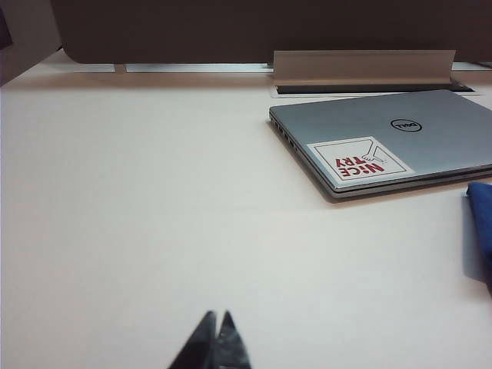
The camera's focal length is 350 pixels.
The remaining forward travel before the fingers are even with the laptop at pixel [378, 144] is 345 mm.
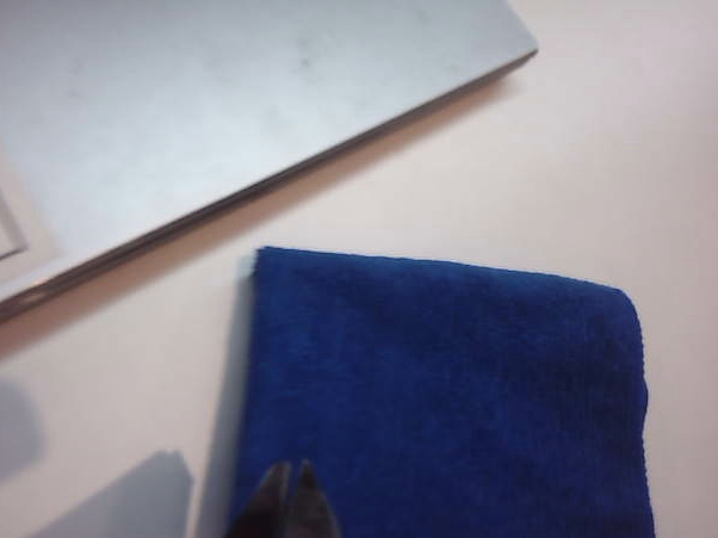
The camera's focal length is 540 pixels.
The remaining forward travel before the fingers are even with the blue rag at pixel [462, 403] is 78 mm.
